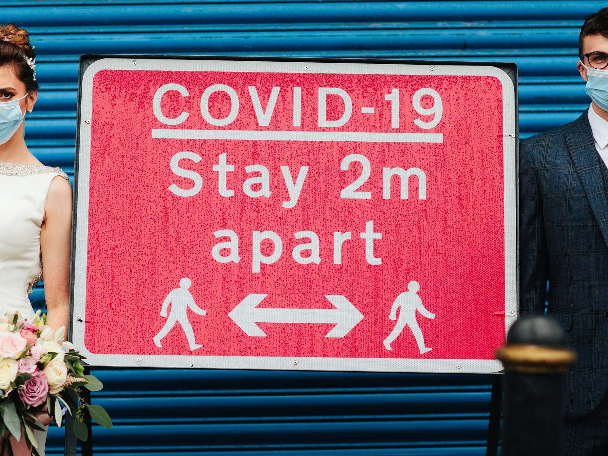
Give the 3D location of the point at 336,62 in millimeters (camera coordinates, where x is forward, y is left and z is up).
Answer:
(5180, -122, 627)

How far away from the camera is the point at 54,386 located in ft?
14.4

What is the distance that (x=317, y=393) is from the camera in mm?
7283

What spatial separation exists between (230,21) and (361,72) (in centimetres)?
243

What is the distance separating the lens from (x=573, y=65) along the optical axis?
7444mm

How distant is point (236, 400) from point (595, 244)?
295cm

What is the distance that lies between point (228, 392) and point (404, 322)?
255 cm

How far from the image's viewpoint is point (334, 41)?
737cm

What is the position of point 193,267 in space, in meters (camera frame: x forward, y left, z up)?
(4.98, 0.40, -0.14)

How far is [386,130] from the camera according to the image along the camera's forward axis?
16.7 ft

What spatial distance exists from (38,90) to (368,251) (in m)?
3.01

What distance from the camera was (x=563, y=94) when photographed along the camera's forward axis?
745 centimetres

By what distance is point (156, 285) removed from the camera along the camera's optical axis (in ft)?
16.3

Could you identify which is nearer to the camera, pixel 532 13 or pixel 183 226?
pixel 183 226

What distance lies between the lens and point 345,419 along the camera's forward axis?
730cm

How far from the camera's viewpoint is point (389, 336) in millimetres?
4910

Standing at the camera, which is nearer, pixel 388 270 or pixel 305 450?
pixel 388 270

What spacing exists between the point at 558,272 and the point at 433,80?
852 millimetres

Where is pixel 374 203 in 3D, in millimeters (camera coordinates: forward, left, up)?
(5020, -257, 89)

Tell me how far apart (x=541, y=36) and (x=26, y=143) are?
9.44 feet

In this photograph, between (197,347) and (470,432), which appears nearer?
(197,347)
